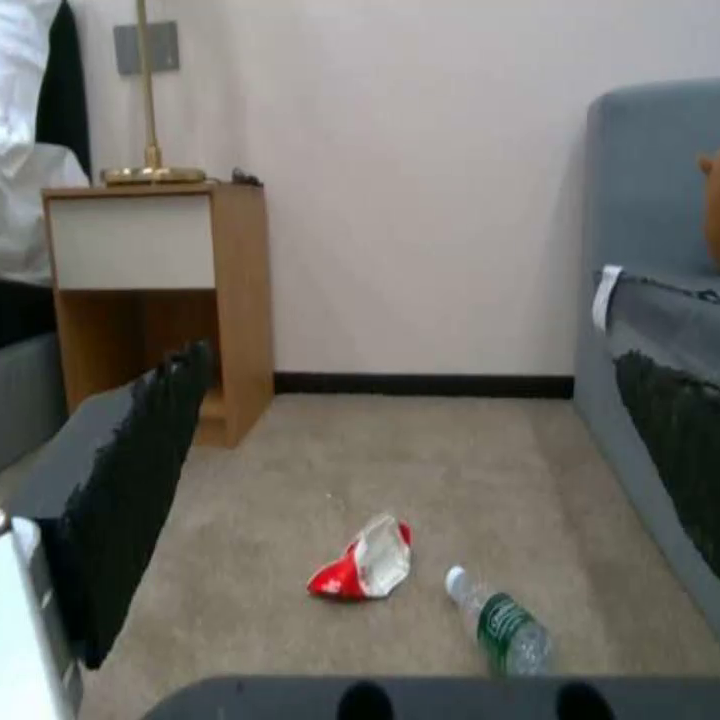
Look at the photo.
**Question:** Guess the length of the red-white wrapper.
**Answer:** 143 millimetres

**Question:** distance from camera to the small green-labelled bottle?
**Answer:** 564 millimetres

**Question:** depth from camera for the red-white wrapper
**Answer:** 694 millimetres

